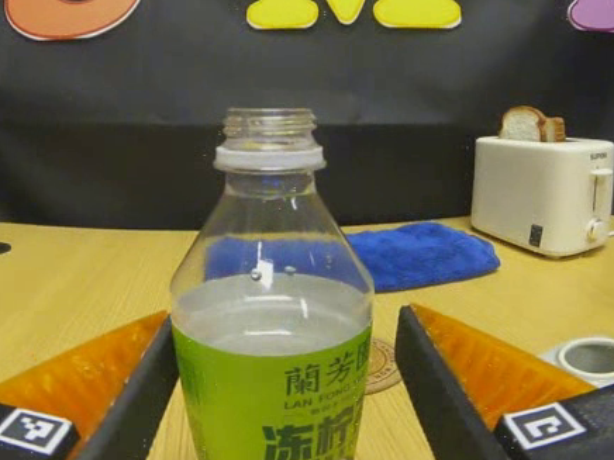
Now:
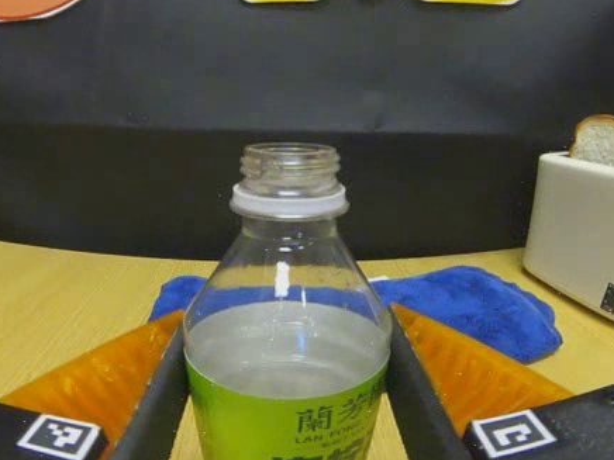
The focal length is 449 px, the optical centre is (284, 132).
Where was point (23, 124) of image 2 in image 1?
[69, 124]
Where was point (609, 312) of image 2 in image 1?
[535, 247]
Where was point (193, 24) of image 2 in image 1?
[212, 45]
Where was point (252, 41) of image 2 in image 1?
[259, 58]
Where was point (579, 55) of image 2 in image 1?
[507, 64]
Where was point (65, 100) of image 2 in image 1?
[108, 104]
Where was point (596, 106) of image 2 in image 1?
[517, 101]
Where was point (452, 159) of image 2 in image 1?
[411, 144]
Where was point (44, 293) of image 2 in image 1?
[105, 255]
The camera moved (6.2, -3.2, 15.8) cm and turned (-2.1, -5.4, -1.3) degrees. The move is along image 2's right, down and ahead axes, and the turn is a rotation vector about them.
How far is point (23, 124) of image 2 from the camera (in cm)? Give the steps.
In image 1: (69, 124)
Lens distortion: too large to triangulate
Depth by eye ~ 49.8 cm
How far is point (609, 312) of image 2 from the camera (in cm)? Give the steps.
In image 1: (535, 247)
Lens distortion: too large to triangulate
Depth by eye ~ 28.5 cm
